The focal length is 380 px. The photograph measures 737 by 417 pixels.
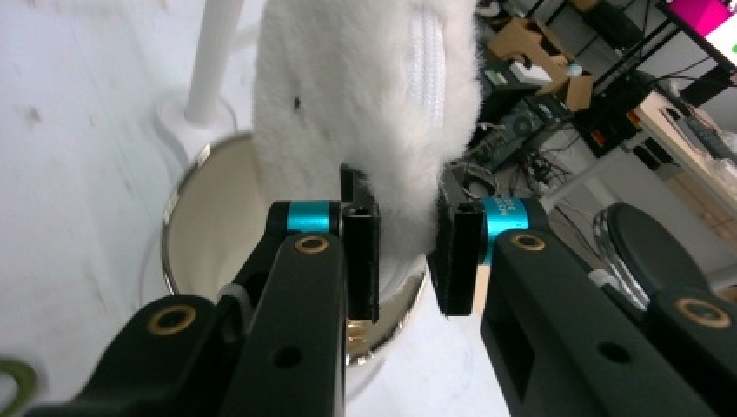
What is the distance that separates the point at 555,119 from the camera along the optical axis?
1.49 metres

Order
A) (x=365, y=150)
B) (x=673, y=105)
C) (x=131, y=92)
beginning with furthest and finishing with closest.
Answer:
(x=673, y=105) > (x=131, y=92) > (x=365, y=150)

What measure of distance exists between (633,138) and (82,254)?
1.73 m

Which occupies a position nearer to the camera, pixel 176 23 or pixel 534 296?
pixel 534 296

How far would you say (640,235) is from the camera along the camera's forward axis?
32.73 inches

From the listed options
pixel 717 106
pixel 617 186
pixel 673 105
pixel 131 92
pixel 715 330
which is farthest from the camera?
pixel 717 106

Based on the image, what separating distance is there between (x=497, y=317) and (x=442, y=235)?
0.083ft

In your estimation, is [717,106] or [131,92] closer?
[131,92]

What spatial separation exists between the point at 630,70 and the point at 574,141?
22.86 inches

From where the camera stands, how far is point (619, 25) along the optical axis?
2308mm

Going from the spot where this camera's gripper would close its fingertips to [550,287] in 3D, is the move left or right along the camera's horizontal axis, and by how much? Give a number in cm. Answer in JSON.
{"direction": "right", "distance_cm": 2.1}

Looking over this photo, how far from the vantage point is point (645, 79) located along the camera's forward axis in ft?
7.25

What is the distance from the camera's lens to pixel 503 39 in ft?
7.25

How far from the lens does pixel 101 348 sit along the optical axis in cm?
19.1

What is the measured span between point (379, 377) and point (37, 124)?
0.898ft

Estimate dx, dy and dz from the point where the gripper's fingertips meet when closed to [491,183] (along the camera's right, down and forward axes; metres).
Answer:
(0.536, -0.124, 1.545)

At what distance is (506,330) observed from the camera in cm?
7.7

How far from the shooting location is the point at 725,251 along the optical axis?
1569 mm

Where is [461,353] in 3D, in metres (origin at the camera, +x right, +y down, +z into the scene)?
(0.074, 0.113, 0.294)

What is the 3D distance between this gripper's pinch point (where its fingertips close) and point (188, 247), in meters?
0.12

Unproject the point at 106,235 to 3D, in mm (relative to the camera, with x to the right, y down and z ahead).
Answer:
(-153, 15, 220)

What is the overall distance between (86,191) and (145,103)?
0.289 feet

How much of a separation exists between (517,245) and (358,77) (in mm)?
59

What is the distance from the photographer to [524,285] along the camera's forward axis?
2.54 inches

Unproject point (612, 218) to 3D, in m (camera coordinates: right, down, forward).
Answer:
(0.536, 0.019, 0.818)

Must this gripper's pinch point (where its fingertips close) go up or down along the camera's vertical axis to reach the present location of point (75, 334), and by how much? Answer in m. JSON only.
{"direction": "down", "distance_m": 0.055}

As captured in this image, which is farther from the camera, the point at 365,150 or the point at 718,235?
the point at 718,235
